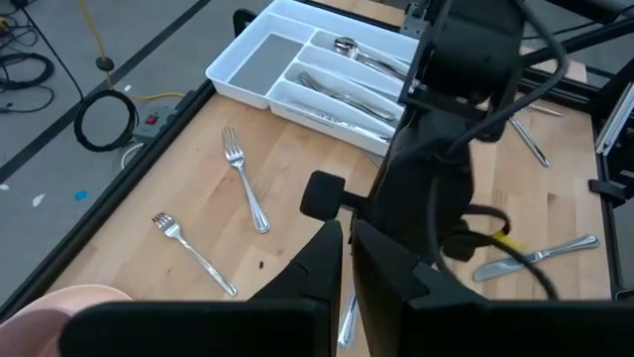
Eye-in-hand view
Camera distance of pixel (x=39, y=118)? 1628 millimetres
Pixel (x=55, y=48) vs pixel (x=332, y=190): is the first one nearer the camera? no
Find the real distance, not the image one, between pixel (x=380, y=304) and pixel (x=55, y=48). 2581 millimetres
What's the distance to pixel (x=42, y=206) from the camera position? 1381 millimetres
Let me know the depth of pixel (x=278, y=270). 446 millimetres
